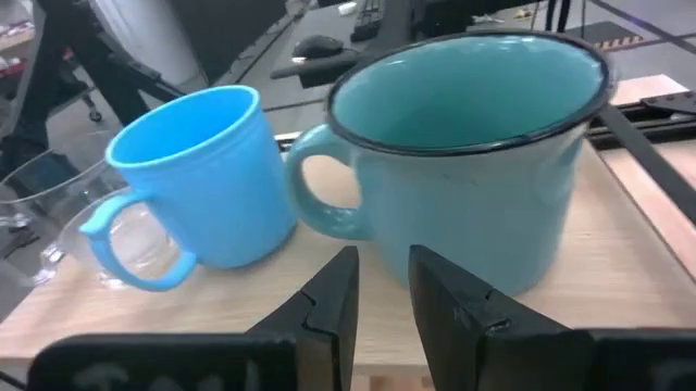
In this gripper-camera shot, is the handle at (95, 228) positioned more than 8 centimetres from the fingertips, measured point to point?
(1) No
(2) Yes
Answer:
(2)
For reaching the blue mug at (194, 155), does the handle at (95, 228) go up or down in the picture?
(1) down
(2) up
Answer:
(2)
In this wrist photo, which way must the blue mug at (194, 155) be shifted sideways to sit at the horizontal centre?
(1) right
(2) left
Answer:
(1)
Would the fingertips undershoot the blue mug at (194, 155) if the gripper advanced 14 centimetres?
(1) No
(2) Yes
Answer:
(1)
